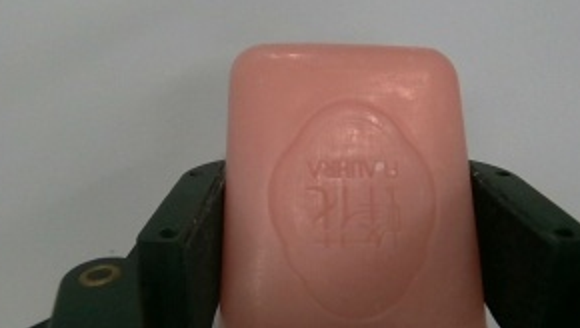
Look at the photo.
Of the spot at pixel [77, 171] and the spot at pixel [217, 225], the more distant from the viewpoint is the spot at pixel [77, 171].
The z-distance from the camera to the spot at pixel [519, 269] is 0.072 metres.
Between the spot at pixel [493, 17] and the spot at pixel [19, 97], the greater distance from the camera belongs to the spot at pixel [493, 17].
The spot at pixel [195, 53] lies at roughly 0.145 metres from the camera.
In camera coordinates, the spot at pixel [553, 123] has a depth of 0.146 metres.
